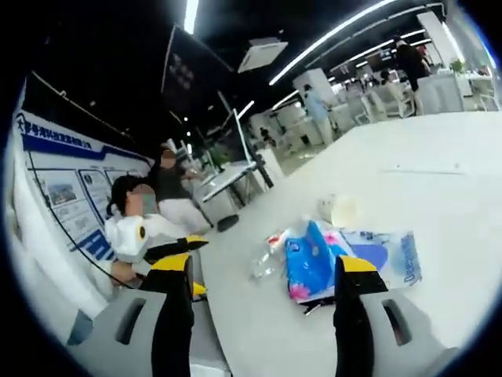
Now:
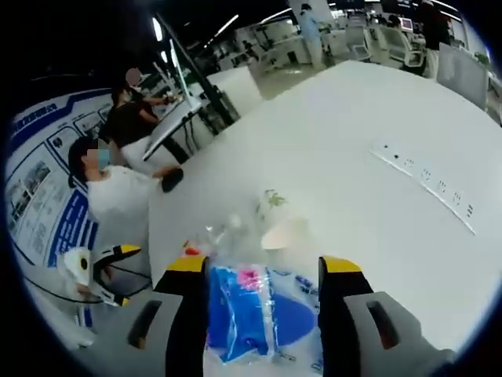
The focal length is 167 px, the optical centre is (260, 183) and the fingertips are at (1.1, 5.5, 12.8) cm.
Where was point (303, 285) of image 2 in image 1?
[367, 235]
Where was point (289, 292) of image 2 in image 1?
[360, 242]
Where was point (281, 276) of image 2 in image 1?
[350, 234]
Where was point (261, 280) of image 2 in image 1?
[339, 237]
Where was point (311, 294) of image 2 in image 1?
[375, 237]
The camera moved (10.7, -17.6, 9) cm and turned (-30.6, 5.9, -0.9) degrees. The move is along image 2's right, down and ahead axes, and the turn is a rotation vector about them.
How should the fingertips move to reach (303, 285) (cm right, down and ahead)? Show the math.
Match in image 1: (367, 235)
Lens distortion: large, but it mostly cancels out here
Without the rotation = (367, 235) rotated by (30.6, -5.9, 0.9) degrees = (342, 145)
Disparity in y = 145 − 285 = -140 px
Pixels from centre = 145 − 183 = -38 px
Depth = (focal length × move down − pixels from centre × move ahead) ÷ disparity = (167 × (-17.6) − (-38) × 9) ÷ (-140) = (-2939.2 − (-342)) ÷ (-140) = -2597.2 ÷ (-140) = 18.6 cm
Right of the camera ≈ 5.8 cm
Down from the camera ≈ 13.5 cm
Offset = (right, down, depth) − fingertips = (5.8, 13.5, 18.6) − (1.1, 5.5, 12.8) = (4.7, 8.0, 5.8) cm
Between the fingers? no
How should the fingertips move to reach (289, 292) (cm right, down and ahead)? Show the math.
Match in image 1: (360, 242)
Lens distortion: large, but it mostly cancels out here
Without the rotation = (360, 242) rotated by (30.6, -5.9, 0.9) degrees = (334, 151)
Disparity in y = 151 − 292 = -141 px
Pixels from centre = 151 − 183 = -32 px
Depth = (focal length × move down − pixels from centre × move ahead) ÷ disparity = (167 × (-17.6) − (-32) × 9) ÷ (-141) = (-2939.2 − (-288)) ÷ (-141) = -2651.2 ÷ (-141) = 18.8 cm
Right of the camera ≈ 3.9 cm
Down from the camera ≈ 14.7 cm
Offset = (right, down, depth) − fingertips = (3.9, 14.7, 18.8) − (1.1, 5.5, 12.8) = (2.8, 9.2, 6.0) cm
Between the fingers? no
